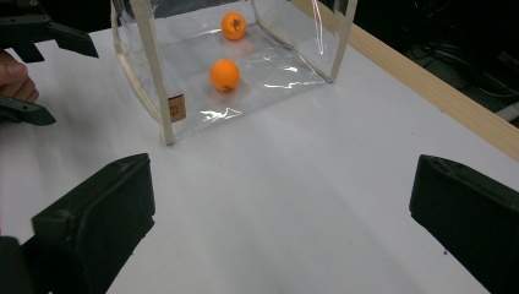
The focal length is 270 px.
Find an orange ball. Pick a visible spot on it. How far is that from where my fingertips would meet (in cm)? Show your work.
Where the fingertips would meet: pixel (280, 162), depth: about 11.2 cm
Orange ball: pixel (233, 21), depth: about 43.1 cm
Ahead = object depth - fingertip depth = 43.1 - 11.2 = 31.9 cm
Right of the fingertips: about -5.1 cm
Down from the fingertips: about -21.0 cm
Total distance = sqrt(ahead^2 + right^2 + down^2) = sqrt(31.9^2 + (-5.1)^2 + (-21.0)^2) = 38.5 cm
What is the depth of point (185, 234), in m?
0.24
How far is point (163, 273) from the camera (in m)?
0.22
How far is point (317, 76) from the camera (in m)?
0.39
